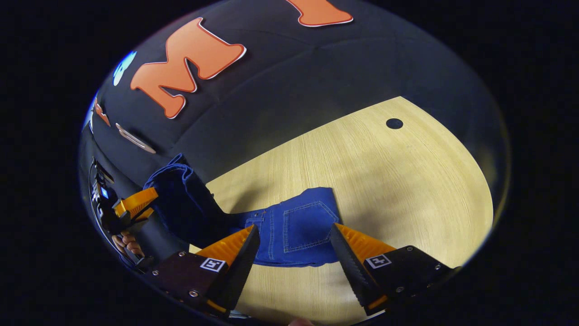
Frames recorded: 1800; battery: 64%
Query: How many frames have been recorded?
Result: 1800 frames
Query: Work out how far the spot at column 330, row 82 is from the camera's viewpoint. In cm, please. A rough figure will do.
Result: 34
Query: Say the depth of the spot near column 293, row 230. In cm, please. A rough figure will do.
Result: 28
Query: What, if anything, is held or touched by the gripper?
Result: Possibly the blue denim; it's unclear
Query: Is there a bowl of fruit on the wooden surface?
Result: No, there is no bowl of fruit on it.
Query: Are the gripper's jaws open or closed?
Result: The gripper is open.
